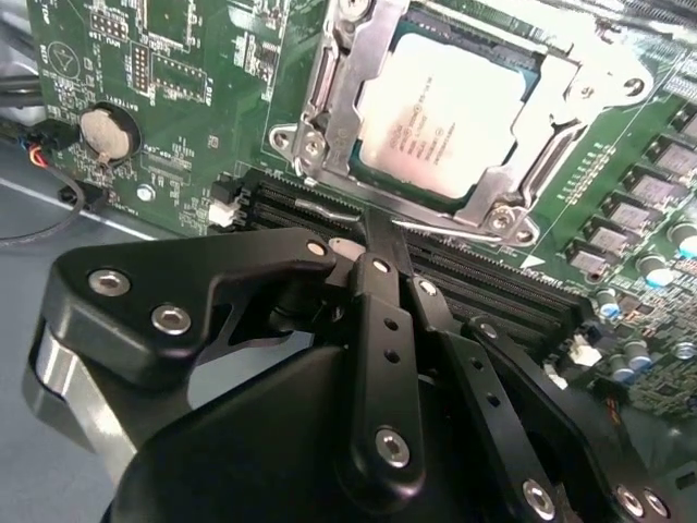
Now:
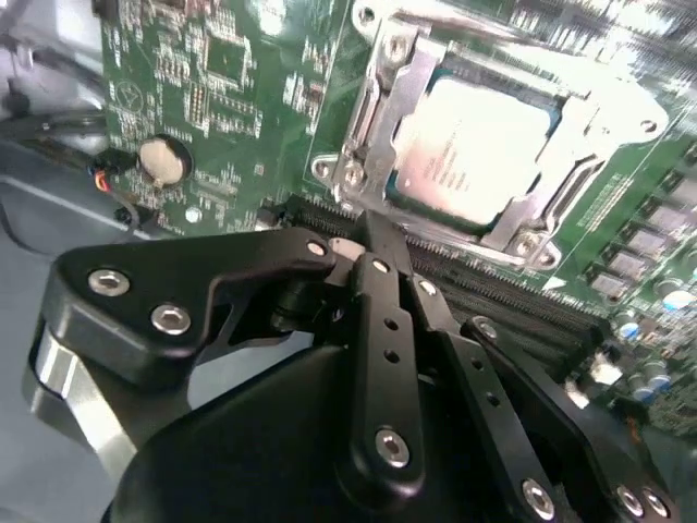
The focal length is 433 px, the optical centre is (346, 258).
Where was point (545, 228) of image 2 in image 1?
[522, 201]
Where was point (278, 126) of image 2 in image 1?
[230, 92]
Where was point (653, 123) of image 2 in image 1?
[641, 83]
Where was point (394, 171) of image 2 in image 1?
[358, 141]
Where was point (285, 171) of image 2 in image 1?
[242, 143]
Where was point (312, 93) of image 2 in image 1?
[265, 53]
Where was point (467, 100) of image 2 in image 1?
[436, 58]
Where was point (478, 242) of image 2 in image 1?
[451, 218]
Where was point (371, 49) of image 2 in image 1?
[328, 1]
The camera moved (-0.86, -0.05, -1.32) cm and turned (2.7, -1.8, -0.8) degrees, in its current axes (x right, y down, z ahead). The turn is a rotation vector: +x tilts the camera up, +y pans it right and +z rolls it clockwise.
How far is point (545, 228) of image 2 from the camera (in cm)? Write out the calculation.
Same point in image 1: (522, 201)
Lens distortion: small
With the camera's turn undone = (522, 201) rotated by (-2.7, 1.8, 0.8) degrees = (538, 224)
Shift in x = 538 − 545 = -7 px, too small to triangulate
Depth ≈ 15.9 cm
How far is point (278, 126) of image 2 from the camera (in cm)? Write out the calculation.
Same point in image 1: (230, 92)
Lens distortion: small
With the camera's turn undone = (230, 92) rotated by (-2.7, 1.8, 0.8) degrees = (248, 115)
Shift in x = 248 − 278 = -30 px
Pixels from centre = 248 − 346 = -98 px
Depth = (focal length × move right − pixels from centre × move ahead) / shift = (433 × (-0.86) − (-98) × (-1.32)) / (-30) = (-372.38 − 129.36) / (-30) = -501.74 / (-30) = 16.7 cm
